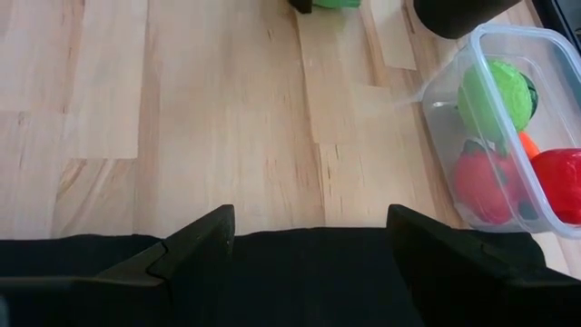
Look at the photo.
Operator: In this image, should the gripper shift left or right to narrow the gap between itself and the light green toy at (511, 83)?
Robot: Right
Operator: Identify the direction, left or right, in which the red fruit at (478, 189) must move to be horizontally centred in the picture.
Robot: Left
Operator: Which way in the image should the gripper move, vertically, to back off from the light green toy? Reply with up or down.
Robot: Down
